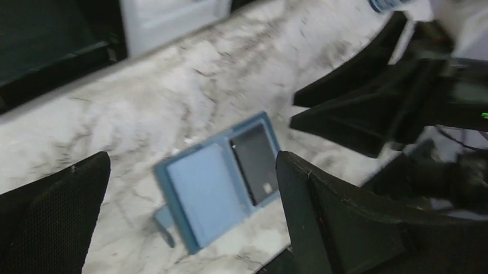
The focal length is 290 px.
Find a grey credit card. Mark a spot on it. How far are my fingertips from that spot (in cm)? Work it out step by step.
Where the fingertips would meet: pixel (192, 157), depth ≈ 14.9 cm
Grey credit card: pixel (250, 144), depth ≈ 34.0 cm
Forward = object depth - fingertip depth = 34.0 - 14.9 = 19.1 cm
Right of the fingertips ≈ 5.8 cm
Down from the fingertips ≈ 0.9 cm
Straight-line distance = sqrt(forward^2 + right^2 + down^2) = sqrt(19.1^2 + 5.8^2 + 0.9^2) = 20.0 cm
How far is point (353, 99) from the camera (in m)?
0.23
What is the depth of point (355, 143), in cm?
25.8
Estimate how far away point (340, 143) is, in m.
0.26
